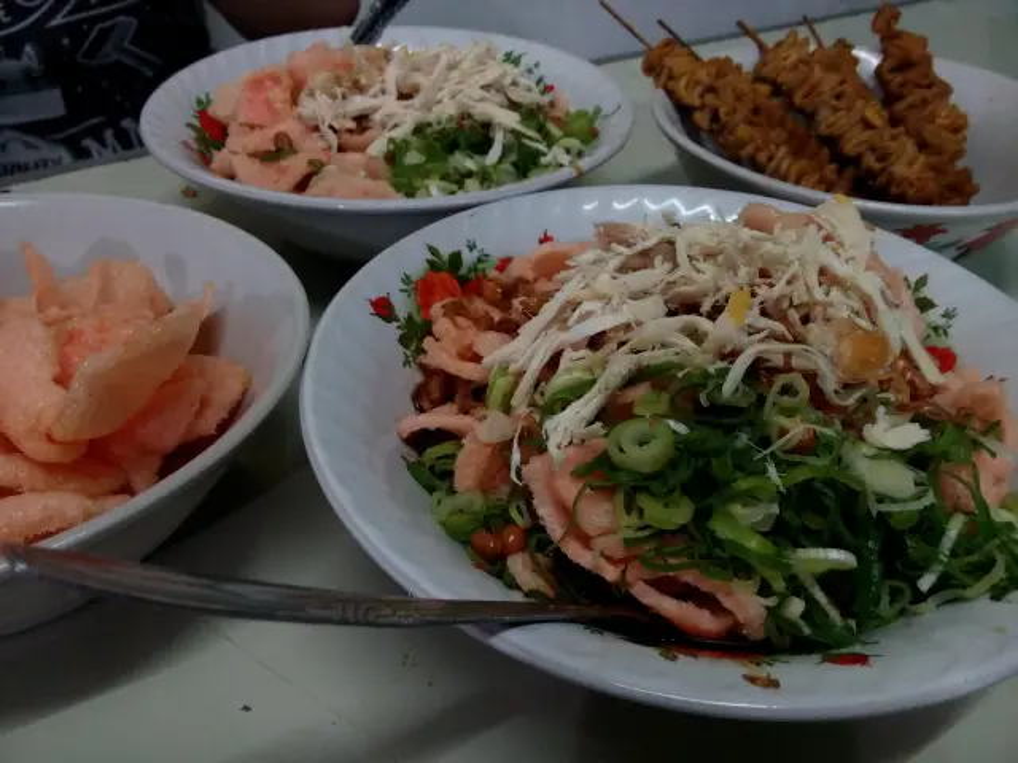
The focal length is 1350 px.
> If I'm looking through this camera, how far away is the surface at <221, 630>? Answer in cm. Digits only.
42.8
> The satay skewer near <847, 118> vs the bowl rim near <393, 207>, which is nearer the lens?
bowl rim
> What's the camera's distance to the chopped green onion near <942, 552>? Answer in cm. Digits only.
40.1
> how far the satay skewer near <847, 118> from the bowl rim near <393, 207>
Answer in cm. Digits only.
21.4
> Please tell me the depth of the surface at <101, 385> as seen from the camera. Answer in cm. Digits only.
40.7
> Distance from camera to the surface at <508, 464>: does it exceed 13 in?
Yes.
